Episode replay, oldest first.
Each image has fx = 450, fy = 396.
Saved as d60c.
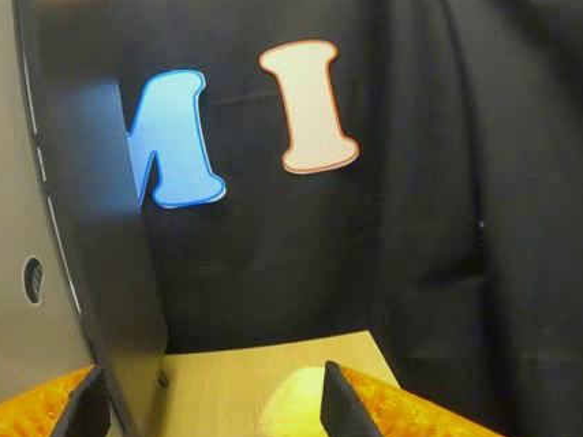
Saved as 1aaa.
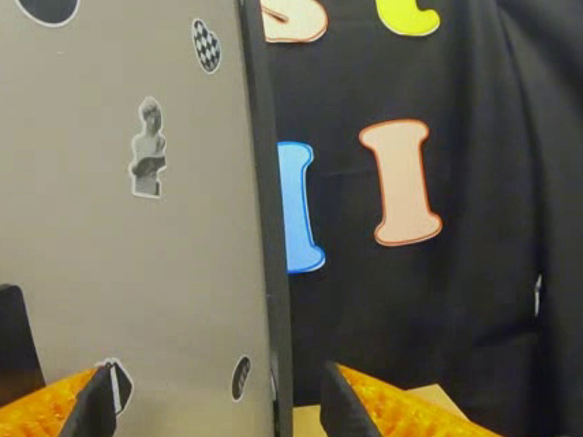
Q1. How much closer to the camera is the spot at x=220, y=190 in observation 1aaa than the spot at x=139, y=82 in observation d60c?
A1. 46.8 cm

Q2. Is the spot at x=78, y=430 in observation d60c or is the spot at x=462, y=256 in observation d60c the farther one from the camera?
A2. The spot at x=462, y=256 in observation d60c

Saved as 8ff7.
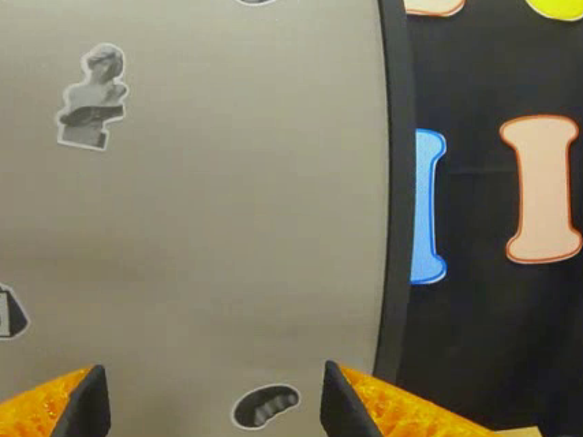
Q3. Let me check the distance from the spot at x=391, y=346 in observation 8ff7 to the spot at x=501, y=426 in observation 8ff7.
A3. 72.0 cm

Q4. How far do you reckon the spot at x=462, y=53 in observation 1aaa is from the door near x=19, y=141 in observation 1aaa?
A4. 102.3 cm

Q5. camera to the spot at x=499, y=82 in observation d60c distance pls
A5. 68.3 cm

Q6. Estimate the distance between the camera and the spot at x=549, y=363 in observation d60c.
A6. 64.7 cm

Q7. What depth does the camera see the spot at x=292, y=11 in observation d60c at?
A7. 80.9 cm

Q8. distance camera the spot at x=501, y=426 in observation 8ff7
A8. 75.3 cm

